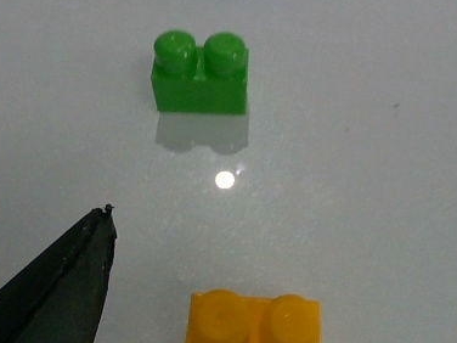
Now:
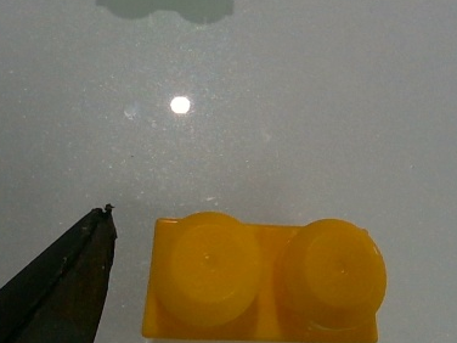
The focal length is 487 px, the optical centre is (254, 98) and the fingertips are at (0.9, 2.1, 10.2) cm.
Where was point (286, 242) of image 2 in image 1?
[264, 308]
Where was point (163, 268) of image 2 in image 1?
[194, 321]
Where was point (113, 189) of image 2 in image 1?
[165, 272]
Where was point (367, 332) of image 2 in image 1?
out of view
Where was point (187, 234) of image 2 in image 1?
[207, 301]
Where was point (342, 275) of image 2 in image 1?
[291, 326]
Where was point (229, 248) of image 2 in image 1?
[229, 311]
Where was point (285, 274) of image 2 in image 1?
[263, 327]
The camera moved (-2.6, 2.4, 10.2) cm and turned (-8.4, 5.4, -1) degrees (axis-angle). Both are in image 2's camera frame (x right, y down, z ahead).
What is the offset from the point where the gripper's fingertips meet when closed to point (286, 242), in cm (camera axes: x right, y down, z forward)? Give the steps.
Match in image 1: (264, 308)
Lens distortion: small
Corrected for the turn = (264, 308) rotated by (8.4, -5.4, 1) degrees = (216, 228)
Parallax in x = 216 − 286 = -70 px
Pixels from centre = 216 − 254 = -38 px
Depth = (focal length × move right − pixels from centre × move ahead) / parallax = (487 × (-2.6) − (-38) × 10.2) / (-70) = (-1266.2 − (-387.6)) / (-70) = -878.6 / (-70) = 12.6 cm
Right of the camera = (x − centre x) × depth / focal length = (286 − 254) × 12.6 / 487 = 0.8 cm
Down from the camera = (y − centre y) × depth / focal length = (242 − 98) × 12.6 / 487 = 3.7 cm
From the fingertips = (right, down, depth) − fingertips = (0.8, 3.7, 12.6) − (0.9, 2.1, 10.2) = (-0.1, 1.6, 2.4) cm
Between the fingers? no
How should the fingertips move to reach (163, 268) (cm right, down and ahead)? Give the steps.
Match in image 1: (194, 321)
Lens distortion: small, but the parallax is too slight for a reliable depth
Estimated depth ≈ 11.4 cm
Right of the camera = (x − centre x) × depth / focal length = (163 − 254) × 11.4 / 487 = -2.1 cm
Down from the camera = (y − centre y) × depth / focal length = (268 − 98) × 11.4 / 487 = 4.0 cm
From the fingertips = (right, down, depth) − fingertips = (-2.1, 4.0, 11.4) − (0.9, 2.1, 10.2) = (-3.0, 1.9, 1.2) cm
Between the fingers? no
